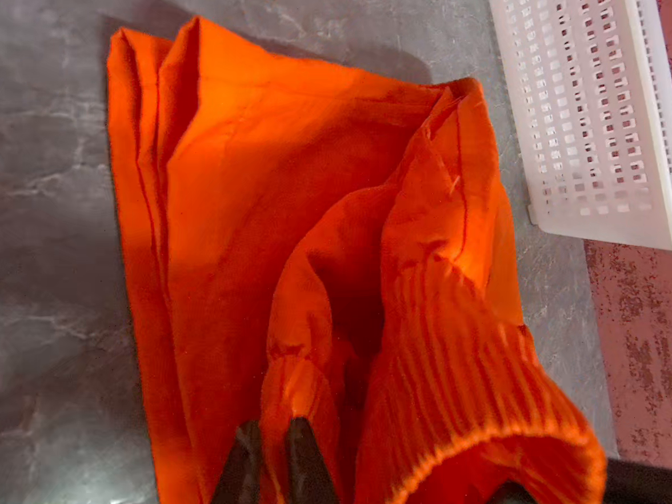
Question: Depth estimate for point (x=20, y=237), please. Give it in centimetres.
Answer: It's about 9.7 centimetres away.

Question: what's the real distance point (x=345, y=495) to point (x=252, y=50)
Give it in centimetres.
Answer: Best guess: 14.0 centimetres.

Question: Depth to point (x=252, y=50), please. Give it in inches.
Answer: Approximately 5.6 inches.

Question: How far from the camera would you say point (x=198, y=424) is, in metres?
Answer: 0.124 metres or so.

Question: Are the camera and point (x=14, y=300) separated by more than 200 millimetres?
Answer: no

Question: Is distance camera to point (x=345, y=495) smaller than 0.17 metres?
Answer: yes

